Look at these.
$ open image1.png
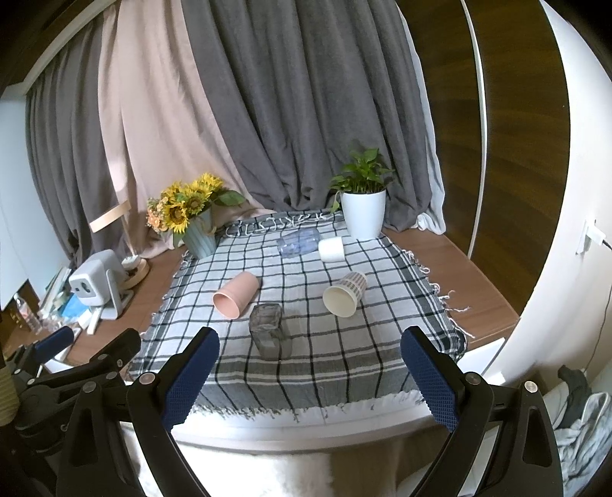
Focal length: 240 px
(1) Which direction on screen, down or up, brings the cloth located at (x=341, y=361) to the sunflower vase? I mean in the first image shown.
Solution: up
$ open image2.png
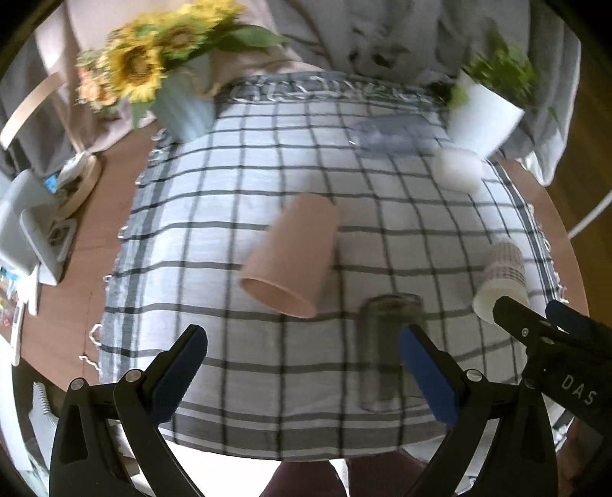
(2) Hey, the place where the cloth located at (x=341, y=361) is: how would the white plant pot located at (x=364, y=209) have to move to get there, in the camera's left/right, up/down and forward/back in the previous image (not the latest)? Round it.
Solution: left 4 in, down 13 in, back 11 in
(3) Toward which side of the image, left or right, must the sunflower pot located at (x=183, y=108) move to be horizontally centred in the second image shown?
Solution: right
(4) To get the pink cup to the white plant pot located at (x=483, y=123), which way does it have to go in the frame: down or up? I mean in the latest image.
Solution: up
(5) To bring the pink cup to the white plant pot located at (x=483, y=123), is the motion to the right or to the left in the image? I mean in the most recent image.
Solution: right
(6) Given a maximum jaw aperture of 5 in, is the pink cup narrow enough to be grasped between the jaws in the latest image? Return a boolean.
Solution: true
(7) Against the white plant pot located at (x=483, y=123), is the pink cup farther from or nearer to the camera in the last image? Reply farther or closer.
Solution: closer
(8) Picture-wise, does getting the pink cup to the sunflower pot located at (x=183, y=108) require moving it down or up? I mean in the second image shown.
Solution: up
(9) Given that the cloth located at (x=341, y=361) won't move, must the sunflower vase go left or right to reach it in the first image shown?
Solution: right
